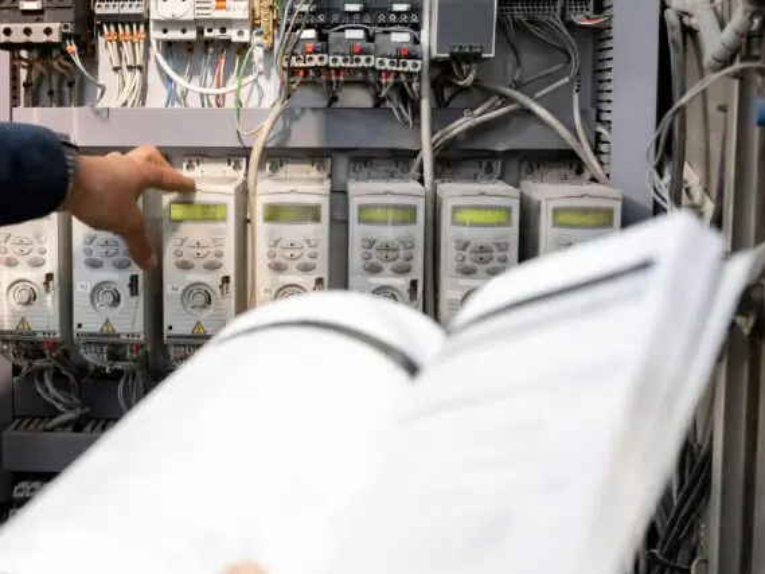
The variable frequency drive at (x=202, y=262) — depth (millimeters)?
About 952 millimeters.
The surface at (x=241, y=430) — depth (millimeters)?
About 476 millimeters.
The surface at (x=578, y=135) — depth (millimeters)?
About 998 millimeters.
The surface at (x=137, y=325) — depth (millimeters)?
About 969 millimeters.
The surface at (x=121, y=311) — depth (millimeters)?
About 969 millimeters.
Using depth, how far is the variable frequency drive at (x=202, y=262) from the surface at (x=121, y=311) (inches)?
Close to 3.8 inches.
